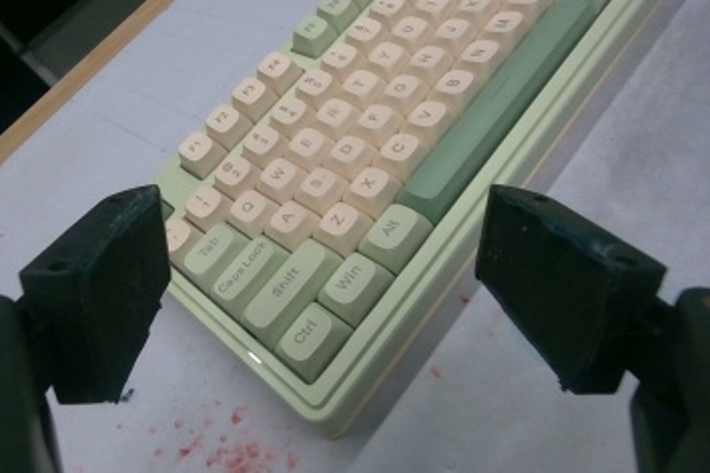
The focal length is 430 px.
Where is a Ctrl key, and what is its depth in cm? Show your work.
Pixel: (311, 343)
Endpoints: (291, 367), (332, 316)
Size in pixels = sqrt((332 - 291)^2 + (367 - 316)^2) = 65 px
Physical size: about 2.2 cm
Depth = focal length * physical size / size in pixels = 430 * 2.2 / 65 = 14.6 cm
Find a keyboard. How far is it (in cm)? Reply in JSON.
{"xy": [408, 107], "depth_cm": 18.1}
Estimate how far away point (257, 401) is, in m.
0.167
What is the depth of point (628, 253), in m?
0.073
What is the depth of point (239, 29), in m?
0.322
